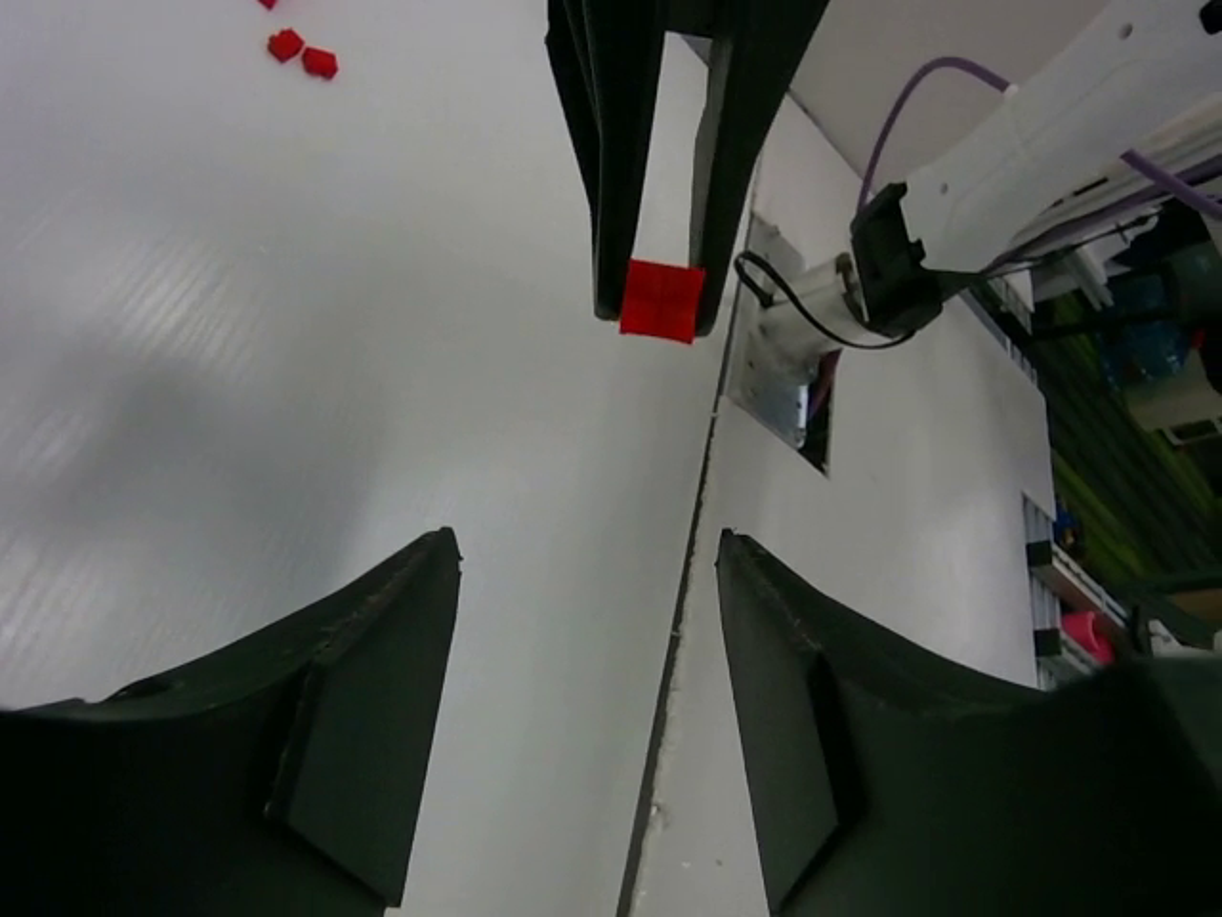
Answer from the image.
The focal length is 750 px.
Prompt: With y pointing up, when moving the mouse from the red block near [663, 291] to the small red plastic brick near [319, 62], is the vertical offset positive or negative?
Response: Positive.

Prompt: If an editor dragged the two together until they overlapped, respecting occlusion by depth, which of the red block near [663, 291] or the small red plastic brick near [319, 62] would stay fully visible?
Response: The red block.

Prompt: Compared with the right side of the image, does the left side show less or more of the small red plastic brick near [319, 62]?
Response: More.

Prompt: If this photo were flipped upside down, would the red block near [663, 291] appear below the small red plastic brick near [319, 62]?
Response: No.

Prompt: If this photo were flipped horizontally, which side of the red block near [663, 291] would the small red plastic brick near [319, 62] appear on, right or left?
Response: Right.

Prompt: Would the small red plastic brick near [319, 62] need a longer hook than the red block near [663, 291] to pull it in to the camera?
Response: Yes.

